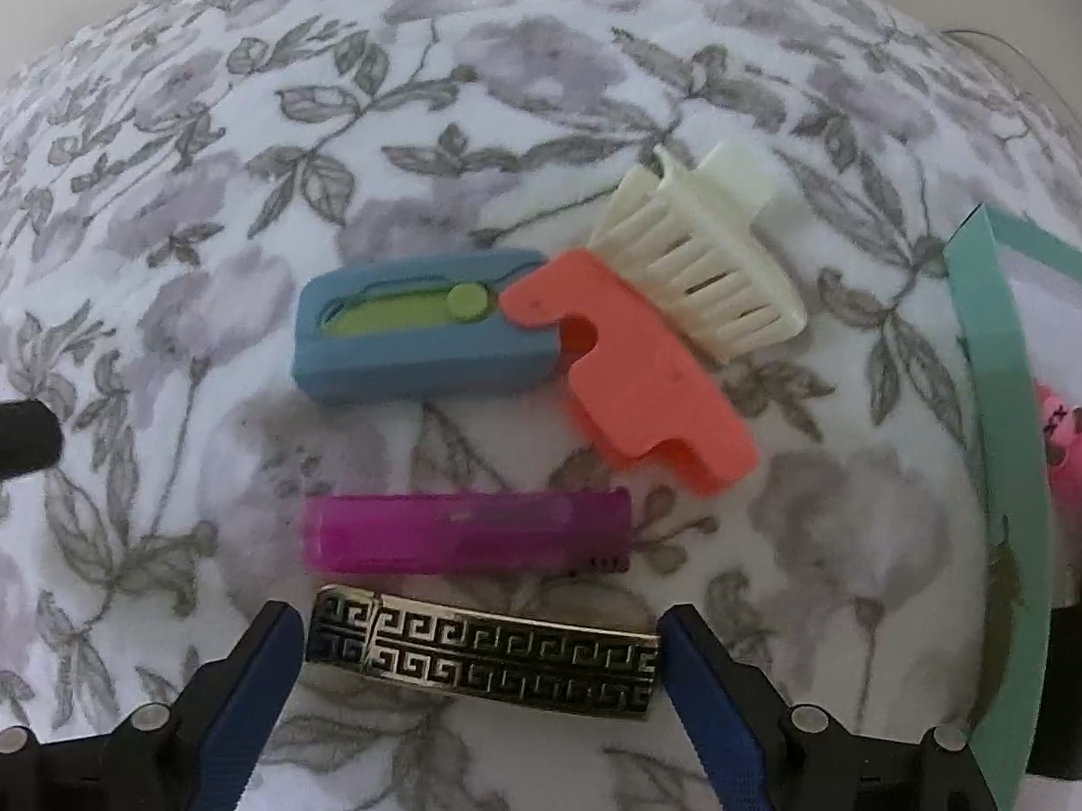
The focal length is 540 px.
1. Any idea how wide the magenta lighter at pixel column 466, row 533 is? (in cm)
My estimate is 2.0 centimetres.
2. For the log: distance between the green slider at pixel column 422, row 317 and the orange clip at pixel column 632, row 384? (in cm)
Straight line: 5.4 centimetres.
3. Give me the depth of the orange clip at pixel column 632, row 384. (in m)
It's 0.117 metres away.
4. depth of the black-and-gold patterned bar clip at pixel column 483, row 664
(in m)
Somewhere near 0.117 metres.
